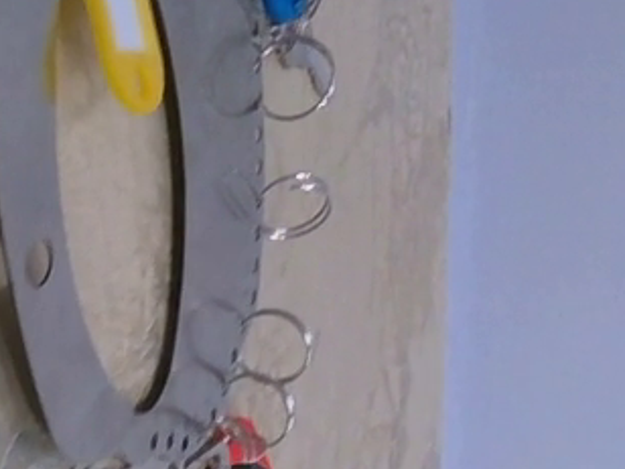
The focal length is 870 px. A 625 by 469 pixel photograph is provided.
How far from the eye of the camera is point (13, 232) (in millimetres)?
142

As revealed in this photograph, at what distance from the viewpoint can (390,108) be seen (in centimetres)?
37.2

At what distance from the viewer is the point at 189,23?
0.657ft

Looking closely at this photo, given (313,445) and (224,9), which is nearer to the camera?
(224,9)

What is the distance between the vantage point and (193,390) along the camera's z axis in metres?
0.229

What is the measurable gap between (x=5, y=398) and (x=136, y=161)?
0.064 metres

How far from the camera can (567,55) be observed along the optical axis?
0.475 m

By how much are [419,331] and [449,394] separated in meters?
0.117

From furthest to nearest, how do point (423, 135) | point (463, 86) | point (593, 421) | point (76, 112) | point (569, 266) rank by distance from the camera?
point (593, 421)
point (569, 266)
point (463, 86)
point (423, 135)
point (76, 112)

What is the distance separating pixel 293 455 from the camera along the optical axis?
318mm

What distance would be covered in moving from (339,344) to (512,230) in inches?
8.11

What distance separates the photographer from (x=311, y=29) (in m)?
0.281

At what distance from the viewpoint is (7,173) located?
0.139 m

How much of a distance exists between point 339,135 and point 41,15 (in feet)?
0.605

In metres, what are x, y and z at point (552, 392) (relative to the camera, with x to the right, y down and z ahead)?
(0.145, 0.099, 0.573)

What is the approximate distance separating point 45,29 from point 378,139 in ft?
0.744

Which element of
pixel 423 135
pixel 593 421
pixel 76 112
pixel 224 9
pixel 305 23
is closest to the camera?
pixel 76 112

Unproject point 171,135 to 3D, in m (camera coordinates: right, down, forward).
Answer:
(-0.034, -0.023, 0.208)

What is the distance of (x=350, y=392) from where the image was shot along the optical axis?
14.73 inches

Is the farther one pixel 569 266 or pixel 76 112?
pixel 569 266

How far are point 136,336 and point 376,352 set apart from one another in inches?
8.47

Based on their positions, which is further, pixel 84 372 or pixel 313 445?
pixel 313 445

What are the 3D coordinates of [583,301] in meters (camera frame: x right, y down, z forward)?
(0.149, 0.040, 0.536)
